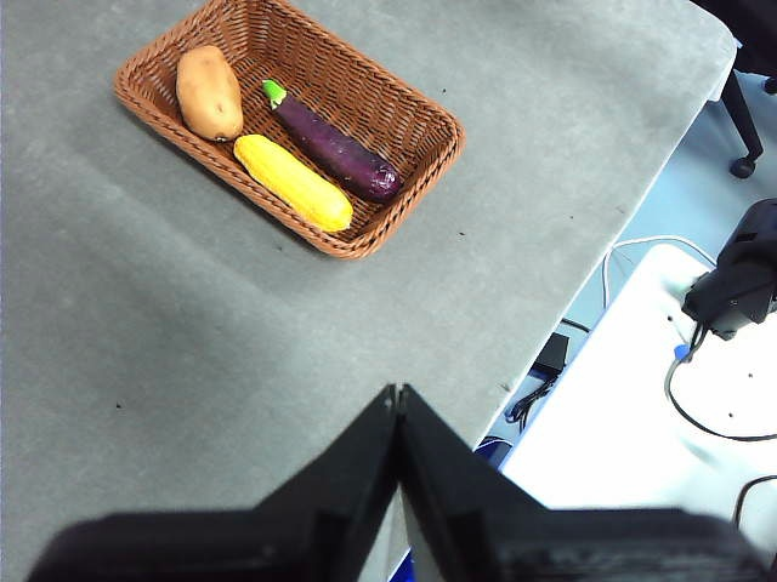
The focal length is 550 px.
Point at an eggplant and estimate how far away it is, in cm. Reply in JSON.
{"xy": [341, 157], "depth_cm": 53.1}
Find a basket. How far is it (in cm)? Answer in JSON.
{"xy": [268, 41], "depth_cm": 58.4}
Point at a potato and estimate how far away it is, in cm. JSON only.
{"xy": [206, 85], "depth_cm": 50.3}
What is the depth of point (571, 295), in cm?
55.1
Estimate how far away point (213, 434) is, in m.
0.452
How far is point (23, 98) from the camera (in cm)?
55.4
